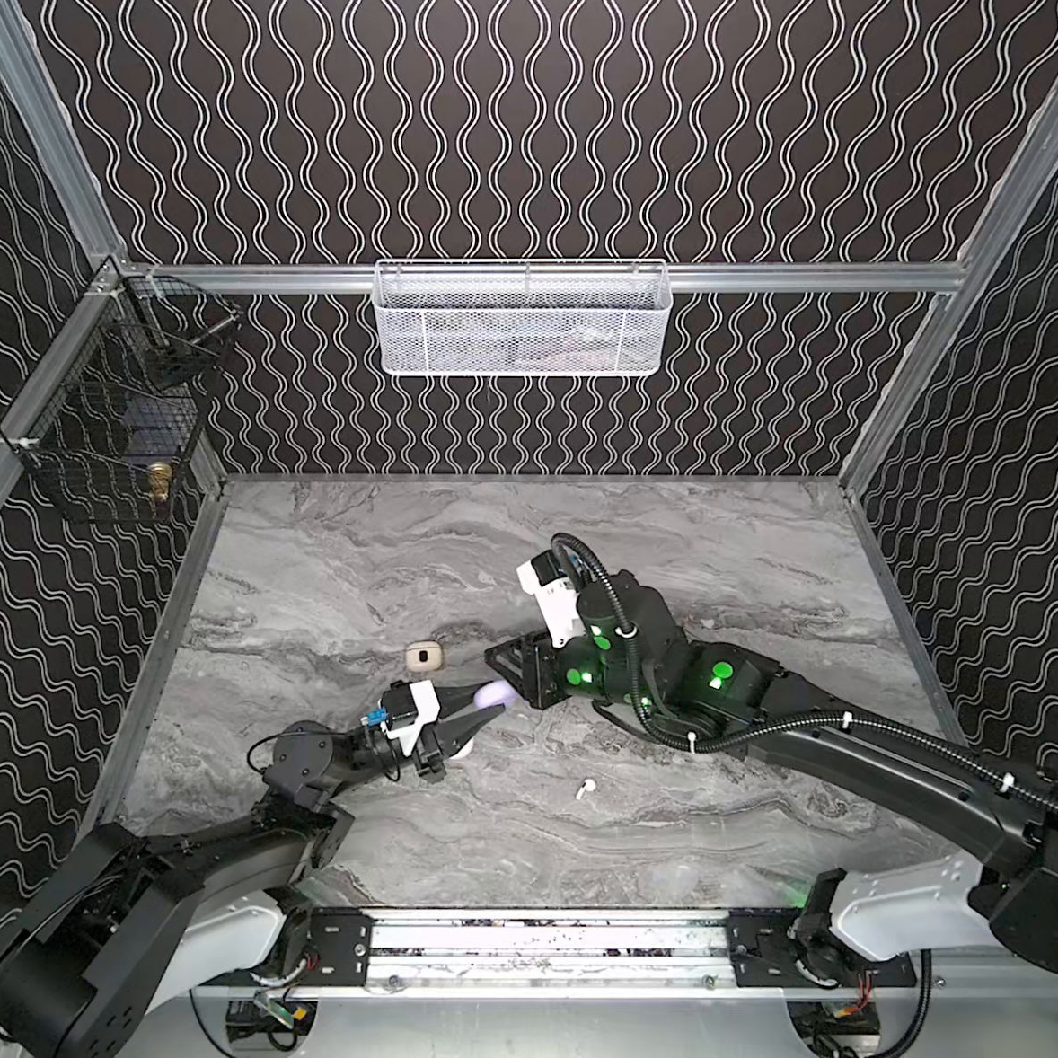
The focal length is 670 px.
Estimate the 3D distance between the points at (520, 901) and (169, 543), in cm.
79.4
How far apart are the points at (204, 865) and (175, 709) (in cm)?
51.2
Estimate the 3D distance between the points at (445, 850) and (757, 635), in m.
0.554
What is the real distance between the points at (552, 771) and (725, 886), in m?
0.245
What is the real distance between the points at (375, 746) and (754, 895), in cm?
50.1
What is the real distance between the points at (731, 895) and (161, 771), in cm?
74.4
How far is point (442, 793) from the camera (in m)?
0.876
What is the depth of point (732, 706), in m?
0.514
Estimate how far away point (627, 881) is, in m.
0.809
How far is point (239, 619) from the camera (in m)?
1.045
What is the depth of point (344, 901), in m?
0.797
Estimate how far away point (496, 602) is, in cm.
106.0
